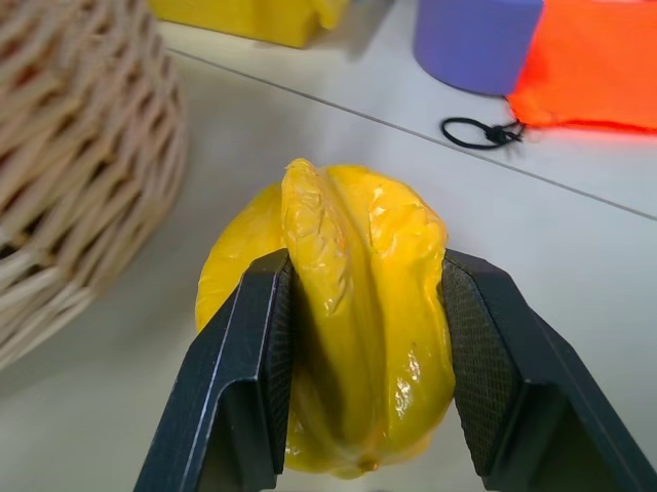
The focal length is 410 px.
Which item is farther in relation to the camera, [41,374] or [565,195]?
[565,195]

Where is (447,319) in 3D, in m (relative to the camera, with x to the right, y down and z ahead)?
(0.025, 0.015, 0.083)

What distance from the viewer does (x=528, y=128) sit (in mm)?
210

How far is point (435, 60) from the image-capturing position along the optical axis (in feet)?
0.728

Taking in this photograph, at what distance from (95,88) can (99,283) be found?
0.197ft

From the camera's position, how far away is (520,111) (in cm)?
21.5

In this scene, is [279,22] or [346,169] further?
[279,22]

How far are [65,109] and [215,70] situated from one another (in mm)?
154

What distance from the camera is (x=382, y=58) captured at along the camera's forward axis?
0.814 feet

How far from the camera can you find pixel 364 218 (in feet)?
0.322

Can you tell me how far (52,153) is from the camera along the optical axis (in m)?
0.099

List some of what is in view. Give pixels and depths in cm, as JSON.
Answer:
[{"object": "lumpy yellow fruit", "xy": [343, 338], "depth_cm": 7.6}]

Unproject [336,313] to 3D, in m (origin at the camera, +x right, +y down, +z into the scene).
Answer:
(0.003, 0.013, 0.077)

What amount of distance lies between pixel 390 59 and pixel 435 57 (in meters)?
0.036

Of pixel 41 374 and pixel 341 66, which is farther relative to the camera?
pixel 341 66

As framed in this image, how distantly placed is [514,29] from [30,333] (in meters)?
0.243

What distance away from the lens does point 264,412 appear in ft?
0.205

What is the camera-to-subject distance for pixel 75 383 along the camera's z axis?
124mm
